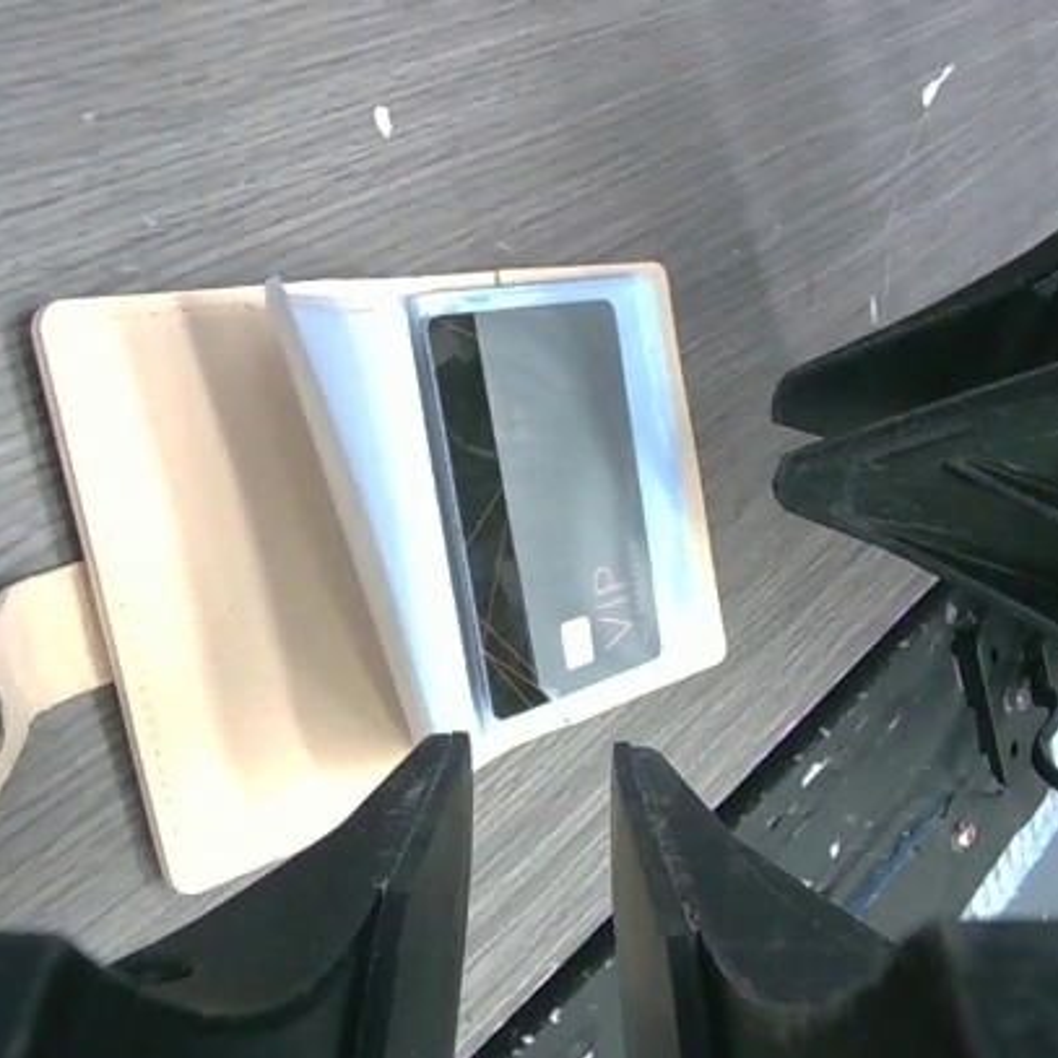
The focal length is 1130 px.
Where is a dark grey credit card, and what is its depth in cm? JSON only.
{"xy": [529, 414], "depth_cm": 24.6}
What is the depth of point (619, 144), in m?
0.274
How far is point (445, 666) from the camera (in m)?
0.235
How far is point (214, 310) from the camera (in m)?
0.200
